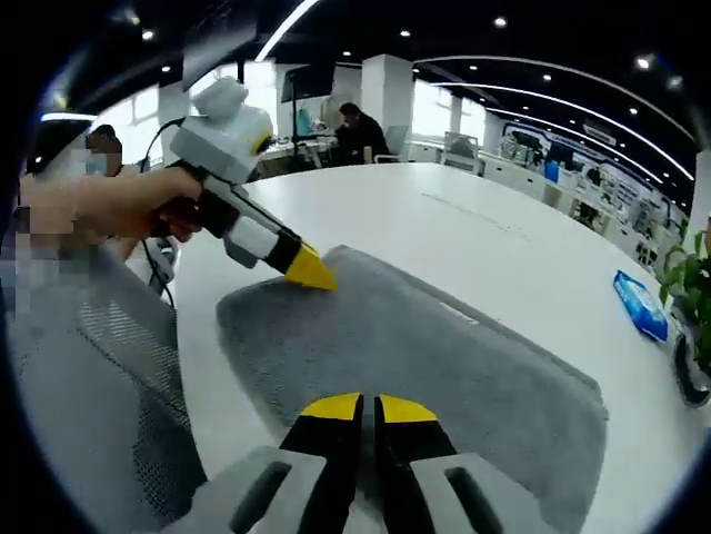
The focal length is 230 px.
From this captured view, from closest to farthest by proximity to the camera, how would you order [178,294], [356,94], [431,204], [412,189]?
1. [178,294]
2. [431,204]
3. [412,189]
4. [356,94]

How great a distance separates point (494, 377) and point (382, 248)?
0.721 ft

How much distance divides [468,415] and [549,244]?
456 millimetres

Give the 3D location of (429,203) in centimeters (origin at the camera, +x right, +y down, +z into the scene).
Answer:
(15.1, -18.8, 50.9)

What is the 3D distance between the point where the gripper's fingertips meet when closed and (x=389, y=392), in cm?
3.3

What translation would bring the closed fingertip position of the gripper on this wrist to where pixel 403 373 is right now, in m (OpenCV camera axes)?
(0.018, 0.012, 0.037)

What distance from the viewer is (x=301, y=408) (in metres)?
0.14

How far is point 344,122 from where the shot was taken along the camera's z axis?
1756 millimetres

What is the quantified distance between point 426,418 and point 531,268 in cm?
33.5

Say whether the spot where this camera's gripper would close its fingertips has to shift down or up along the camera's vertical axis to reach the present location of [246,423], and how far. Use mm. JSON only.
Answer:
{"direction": "down", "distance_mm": 41}

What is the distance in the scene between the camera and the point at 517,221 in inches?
18.84

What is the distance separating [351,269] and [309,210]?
0.757 feet

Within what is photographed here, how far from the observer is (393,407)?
3.63 inches

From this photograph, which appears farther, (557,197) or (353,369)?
(557,197)

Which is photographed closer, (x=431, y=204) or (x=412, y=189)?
(x=431, y=204)

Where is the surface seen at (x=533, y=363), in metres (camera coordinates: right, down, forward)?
(0.156, 0.073, 0.167)

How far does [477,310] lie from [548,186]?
276.1cm

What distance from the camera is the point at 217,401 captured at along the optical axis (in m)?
0.14

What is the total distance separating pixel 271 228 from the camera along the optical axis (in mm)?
156

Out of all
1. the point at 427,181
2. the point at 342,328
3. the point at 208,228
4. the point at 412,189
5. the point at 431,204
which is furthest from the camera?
the point at 427,181

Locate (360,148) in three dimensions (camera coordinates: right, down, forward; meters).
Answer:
(-0.038, -1.258, 1.927)

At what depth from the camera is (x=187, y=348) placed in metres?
0.17

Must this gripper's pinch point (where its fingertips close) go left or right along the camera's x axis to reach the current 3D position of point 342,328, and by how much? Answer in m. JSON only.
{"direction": "left", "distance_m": 0.030}

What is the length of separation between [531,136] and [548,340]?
6202 millimetres

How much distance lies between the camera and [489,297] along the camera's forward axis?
0.24 metres

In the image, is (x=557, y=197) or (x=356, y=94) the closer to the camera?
(x=557, y=197)

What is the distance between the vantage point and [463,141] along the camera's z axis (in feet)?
7.36
